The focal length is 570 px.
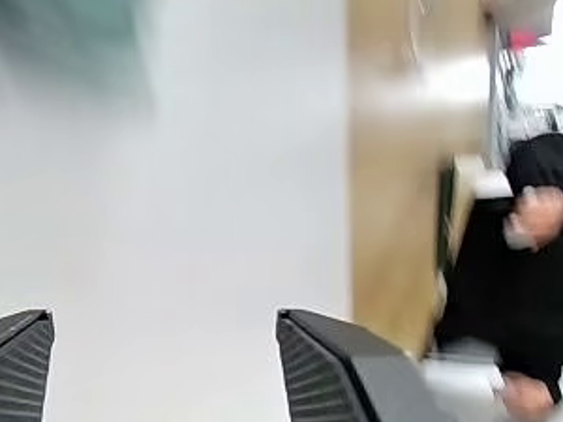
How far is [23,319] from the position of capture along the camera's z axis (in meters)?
0.09

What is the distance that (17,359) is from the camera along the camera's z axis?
0.250 ft

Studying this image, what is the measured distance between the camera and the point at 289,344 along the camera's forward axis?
9.4cm

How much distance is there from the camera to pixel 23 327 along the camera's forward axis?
0.08m

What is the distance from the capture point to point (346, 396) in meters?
0.07
